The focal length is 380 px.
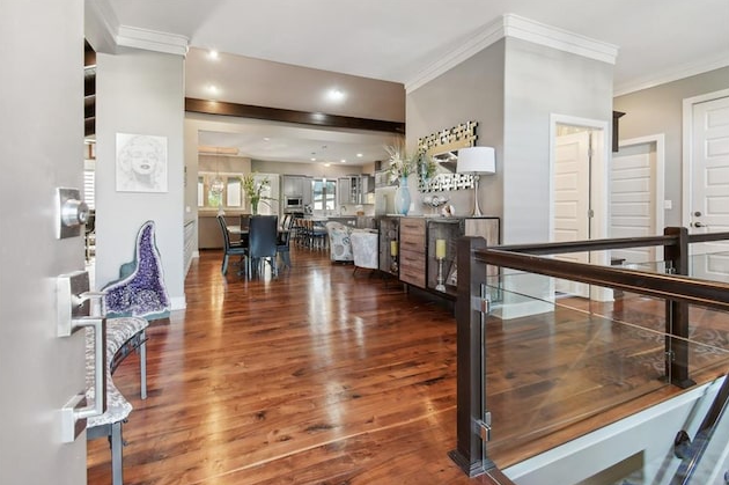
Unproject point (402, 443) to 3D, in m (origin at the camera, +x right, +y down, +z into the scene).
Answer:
(0.17, 0.93, 1.77)

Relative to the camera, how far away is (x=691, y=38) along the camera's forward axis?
408 centimetres

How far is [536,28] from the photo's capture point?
12.3 feet

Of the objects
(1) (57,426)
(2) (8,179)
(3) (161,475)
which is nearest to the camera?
(2) (8,179)

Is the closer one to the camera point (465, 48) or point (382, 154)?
point (465, 48)

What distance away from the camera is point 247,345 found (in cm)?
304

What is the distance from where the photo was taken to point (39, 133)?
514mm

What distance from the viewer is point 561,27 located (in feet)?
12.5

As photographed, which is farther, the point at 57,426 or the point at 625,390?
the point at 625,390

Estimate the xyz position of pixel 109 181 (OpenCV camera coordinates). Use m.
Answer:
(-2.54, -0.61, 3.83)

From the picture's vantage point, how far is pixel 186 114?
7.04m

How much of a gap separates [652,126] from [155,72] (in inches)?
243

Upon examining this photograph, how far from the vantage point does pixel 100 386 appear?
1.94 ft

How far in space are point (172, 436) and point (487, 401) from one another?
147cm

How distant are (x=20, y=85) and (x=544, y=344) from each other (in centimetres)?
288

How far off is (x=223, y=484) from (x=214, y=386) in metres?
0.90

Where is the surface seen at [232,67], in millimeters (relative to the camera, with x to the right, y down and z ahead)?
(-1915, -2526, 5557)

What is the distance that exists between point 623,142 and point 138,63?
20.5 ft

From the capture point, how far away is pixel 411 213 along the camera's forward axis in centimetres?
547

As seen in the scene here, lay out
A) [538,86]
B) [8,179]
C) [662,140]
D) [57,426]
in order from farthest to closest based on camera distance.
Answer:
[662,140], [538,86], [57,426], [8,179]

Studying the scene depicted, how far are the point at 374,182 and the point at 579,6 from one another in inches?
394

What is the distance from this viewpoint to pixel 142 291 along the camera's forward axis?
3061 millimetres

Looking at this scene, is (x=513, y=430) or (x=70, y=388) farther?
(x=513, y=430)
